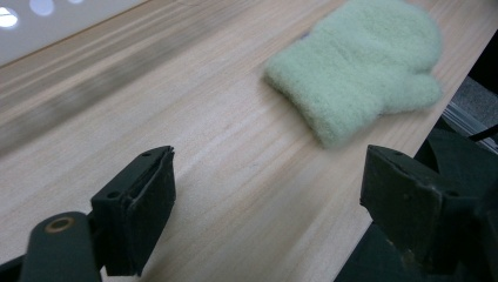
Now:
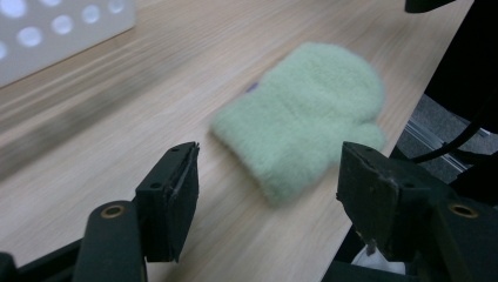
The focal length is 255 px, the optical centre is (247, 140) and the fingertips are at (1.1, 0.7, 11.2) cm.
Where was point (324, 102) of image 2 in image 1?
[378, 50]
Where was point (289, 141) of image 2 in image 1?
[343, 84]
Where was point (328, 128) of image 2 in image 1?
[382, 74]
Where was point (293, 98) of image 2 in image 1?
[346, 44]
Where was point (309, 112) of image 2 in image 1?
[363, 58]
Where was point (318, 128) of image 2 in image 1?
[373, 74]
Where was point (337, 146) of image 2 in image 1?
[392, 91]
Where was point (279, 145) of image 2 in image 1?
[334, 87]
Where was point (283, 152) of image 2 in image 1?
[338, 93]
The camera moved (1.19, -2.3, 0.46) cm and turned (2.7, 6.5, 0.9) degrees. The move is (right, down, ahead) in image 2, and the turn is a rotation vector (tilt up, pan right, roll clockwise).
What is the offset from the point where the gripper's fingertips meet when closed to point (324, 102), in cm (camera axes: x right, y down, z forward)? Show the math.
Match in image 1: (378, 50)
Lens distortion: small
With the camera's turn undone = (378, 50) rotated by (-2.7, -6.5, -0.9) degrees = (340, 66)
Disparity in y = 66 - 102 = -36 px
Pixels from centre = 66 - 140 = -74 px
Depth = (focal length · move down - pixels from centre · move ahead) / disparity = (255 · (-2.3) - (-74) · 0.46) / (-36) = (-586.5 - (-34.04)) / (-36) = -552.46 / (-36) = 15.3 cm
Right of the camera = (x - centre x) · depth / focal length = (324 - 247) · 15.3 / 255 = 4.6 cm
Down from the camera = (y - centre y) · depth / focal length = (102 - 140) · 15.3 / 255 = -2.3 cm
From the fingertips = (right, down, depth) - fingertips = (4.6, -2.3, 15.3) - (1.1, 0.7, 11.2) = (3.5, -3.0, 4.1) cm
Would the fingertips close on that exact spot? no
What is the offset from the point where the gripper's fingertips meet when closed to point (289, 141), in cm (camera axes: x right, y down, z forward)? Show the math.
Match in image 1: (343, 84)
Lens distortion: small
With the camera's turn undone = (343, 84) rotated by (-2.7, -6.5, -0.9) degrees = (310, 97)
Disparity in y = 97 - 141 = -44 px
Pixels from centre = 97 - 140 = -43 px
Depth = (focal length · move down - pixels from centre · move ahead) / disparity = (255 · (-2.3) - (-43) · 0.46) / (-44) = (-586.5 - (-19.78)) / (-44) = -566.72 / (-44) = 12.9 cm
Right of the camera = (x - centre x) · depth / focal length = (289 - 247) · 12.9 / 255 = 2.1 cm
Down from the camera = (y - centre y) · depth / focal length = (141 - 140) · 12.9 / 255 = 0.1 cm
From the fingertips = (right, down, depth) - fingertips = (2.1, 0.1, 12.9) - (1.1, 0.7, 11.2) = (1.0, -0.6, 1.7) cm
Would the fingertips close on that exact spot? no
